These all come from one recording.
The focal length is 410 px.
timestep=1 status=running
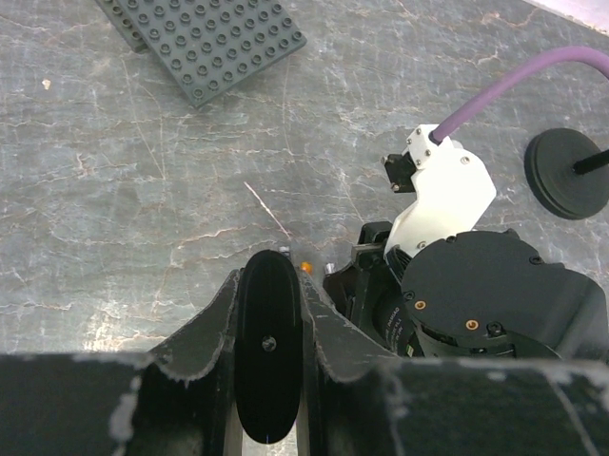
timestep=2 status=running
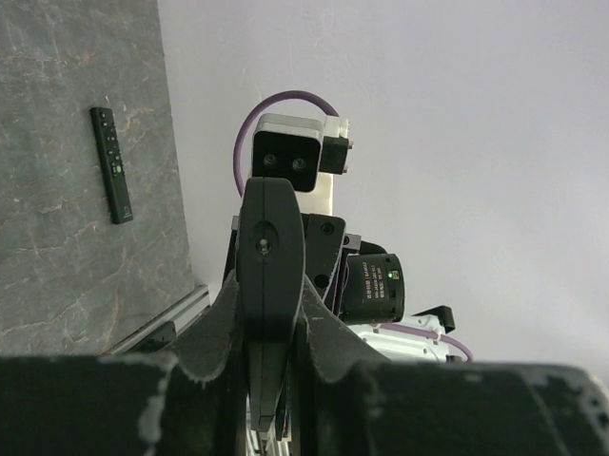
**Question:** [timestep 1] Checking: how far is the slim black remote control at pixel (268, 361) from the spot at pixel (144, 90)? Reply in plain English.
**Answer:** I'd say 35.6 cm.

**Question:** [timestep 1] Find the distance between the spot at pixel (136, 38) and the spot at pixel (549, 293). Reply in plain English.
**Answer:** They're about 39.5 cm apart.

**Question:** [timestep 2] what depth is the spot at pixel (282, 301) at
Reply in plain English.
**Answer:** Its depth is about 9.1 cm.

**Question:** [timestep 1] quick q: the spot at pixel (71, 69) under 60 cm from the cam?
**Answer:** Yes.

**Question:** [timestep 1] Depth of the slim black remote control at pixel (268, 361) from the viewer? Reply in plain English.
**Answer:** Estimated at 9.8 cm.

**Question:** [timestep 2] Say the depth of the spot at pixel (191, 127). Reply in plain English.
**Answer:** 82.3 cm, roughly.

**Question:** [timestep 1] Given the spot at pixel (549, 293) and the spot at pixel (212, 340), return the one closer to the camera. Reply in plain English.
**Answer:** The closer one is the spot at pixel (212, 340).

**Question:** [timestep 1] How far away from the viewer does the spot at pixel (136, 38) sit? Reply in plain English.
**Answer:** Its depth is about 38.0 cm.

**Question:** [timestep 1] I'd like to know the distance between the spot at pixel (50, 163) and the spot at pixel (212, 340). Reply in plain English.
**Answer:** Best guess: 33.3 cm.

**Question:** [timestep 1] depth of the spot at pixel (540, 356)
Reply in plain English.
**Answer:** Around 14.3 cm.

